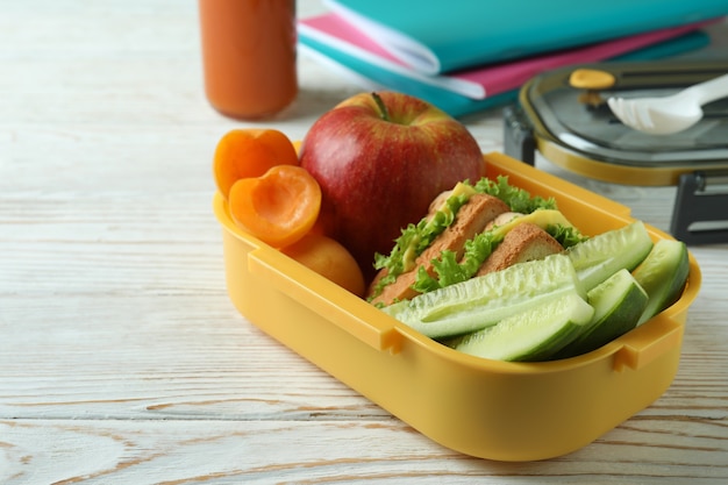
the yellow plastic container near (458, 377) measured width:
112 millimeters
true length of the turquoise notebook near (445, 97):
253 millimeters
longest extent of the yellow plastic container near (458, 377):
168 millimeters
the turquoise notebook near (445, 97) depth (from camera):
889 millimeters
